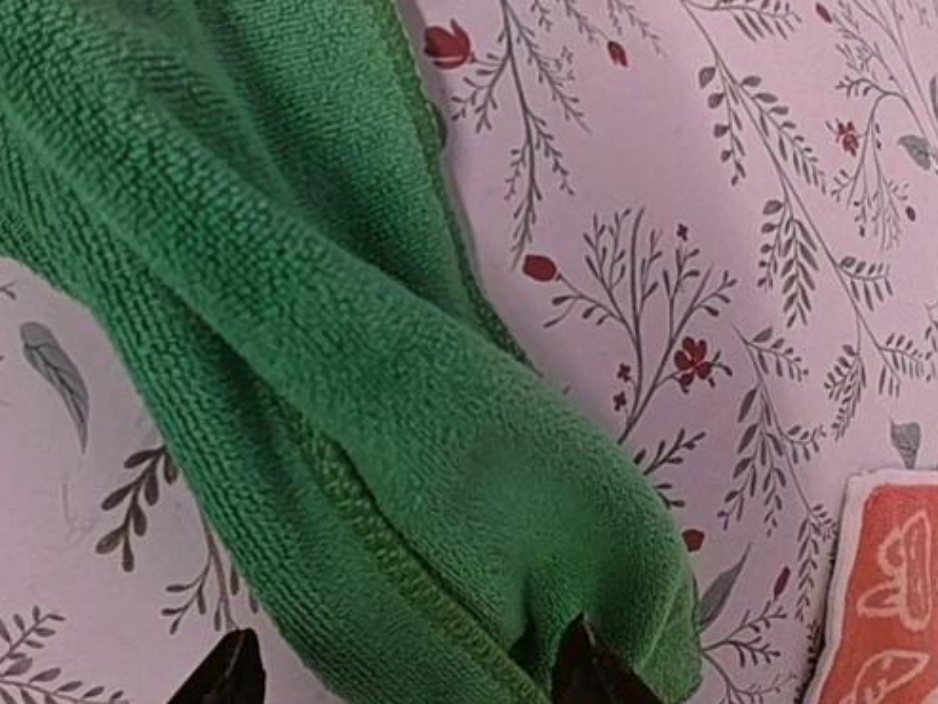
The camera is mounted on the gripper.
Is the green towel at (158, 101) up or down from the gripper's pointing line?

up

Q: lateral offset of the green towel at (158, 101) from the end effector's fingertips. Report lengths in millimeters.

left by 29 millimeters

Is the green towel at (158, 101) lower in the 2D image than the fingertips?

no

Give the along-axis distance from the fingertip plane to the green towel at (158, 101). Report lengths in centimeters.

roughly 1.0 centimeters

